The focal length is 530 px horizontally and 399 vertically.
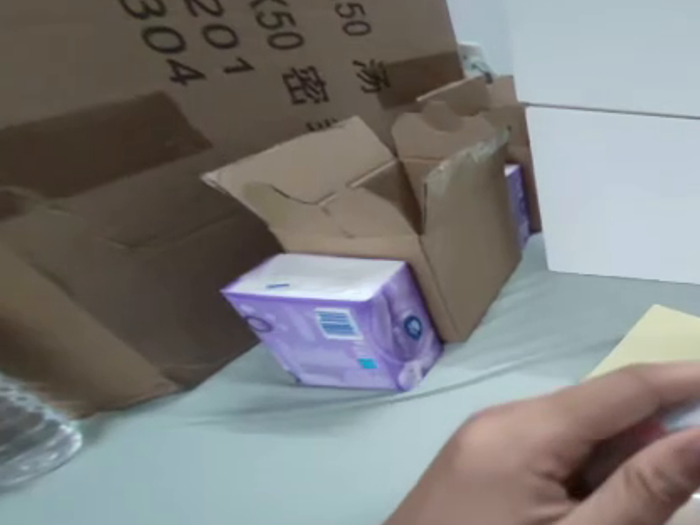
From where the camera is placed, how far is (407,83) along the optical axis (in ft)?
2.430

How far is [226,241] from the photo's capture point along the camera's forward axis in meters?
0.563

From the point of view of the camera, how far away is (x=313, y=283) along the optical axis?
0.447 metres

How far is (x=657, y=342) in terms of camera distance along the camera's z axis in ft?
1.388

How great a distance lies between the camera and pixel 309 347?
1.531 feet

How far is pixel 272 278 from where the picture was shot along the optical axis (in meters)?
0.469

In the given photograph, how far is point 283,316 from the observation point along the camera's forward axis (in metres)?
0.450

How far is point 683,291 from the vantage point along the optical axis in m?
0.508
